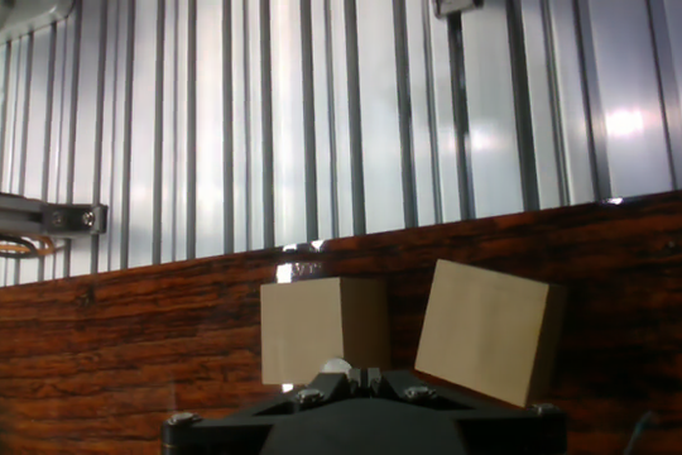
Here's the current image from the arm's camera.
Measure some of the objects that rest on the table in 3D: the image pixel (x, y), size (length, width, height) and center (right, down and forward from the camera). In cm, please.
- beige wooden block: [495, 334], [6.1, 5.9, 5.9], [8.6, 5.5, 30.7] cm
- beige wooden block: [306, 325], [5.9, 5.9, 6.0], [-0.6, 6.5, 36.1] cm

